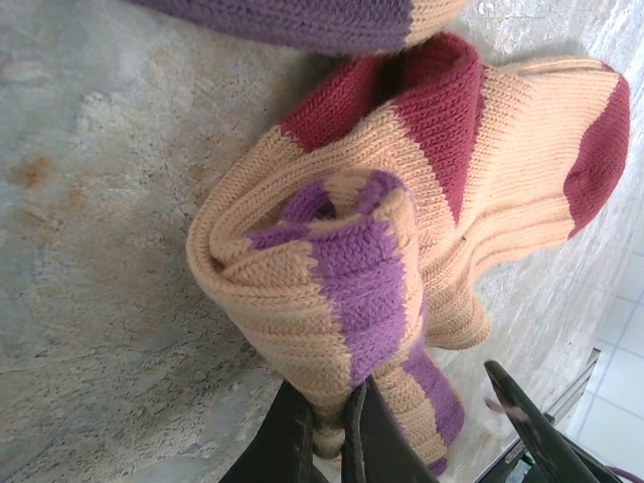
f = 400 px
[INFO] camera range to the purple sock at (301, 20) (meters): 0.061
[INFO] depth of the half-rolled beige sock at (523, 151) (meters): 0.146
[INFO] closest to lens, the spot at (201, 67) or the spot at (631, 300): spot at (201, 67)
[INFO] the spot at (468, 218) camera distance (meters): 0.109
